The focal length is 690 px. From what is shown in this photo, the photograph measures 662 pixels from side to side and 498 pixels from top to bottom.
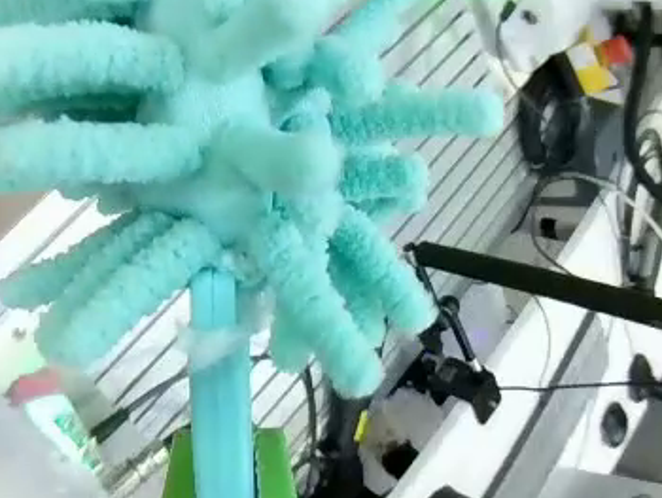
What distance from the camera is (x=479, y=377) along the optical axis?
2.521 ft

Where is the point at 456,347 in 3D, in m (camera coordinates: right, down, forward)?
(0.152, 0.115, 0.810)

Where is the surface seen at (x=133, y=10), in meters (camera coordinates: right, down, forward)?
(-0.029, -0.037, 0.097)

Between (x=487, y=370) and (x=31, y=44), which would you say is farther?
(x=487, y=370)

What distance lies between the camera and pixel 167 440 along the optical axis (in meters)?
0.537

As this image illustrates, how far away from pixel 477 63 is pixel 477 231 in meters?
0.218

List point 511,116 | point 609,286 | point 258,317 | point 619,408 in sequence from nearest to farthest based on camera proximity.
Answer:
1. point 258,317
2. point 609,286
3. point 511,116
4. point 619,408

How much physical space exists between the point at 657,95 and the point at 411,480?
0.744 m

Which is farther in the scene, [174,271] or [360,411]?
[360,411]

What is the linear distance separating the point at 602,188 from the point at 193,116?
938mm

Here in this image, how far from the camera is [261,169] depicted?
0.094 m

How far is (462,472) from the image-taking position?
31.14 inches

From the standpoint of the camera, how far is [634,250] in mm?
1014

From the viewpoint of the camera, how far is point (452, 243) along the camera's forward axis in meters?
0.866

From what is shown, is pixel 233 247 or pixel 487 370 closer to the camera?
pixel 233 247

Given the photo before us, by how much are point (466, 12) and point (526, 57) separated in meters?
0.116

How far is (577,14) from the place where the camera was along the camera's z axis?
77.3 centimetres

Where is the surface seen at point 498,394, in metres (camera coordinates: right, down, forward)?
(0.201, 0.168, 0.786)

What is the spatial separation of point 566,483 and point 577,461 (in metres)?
0.102

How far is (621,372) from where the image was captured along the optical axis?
112.1cm

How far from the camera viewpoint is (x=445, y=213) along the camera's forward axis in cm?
83.7

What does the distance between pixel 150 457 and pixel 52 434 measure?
9.1cm

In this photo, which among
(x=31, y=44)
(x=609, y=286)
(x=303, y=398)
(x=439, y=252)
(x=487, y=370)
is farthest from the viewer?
(x=487, y=370)
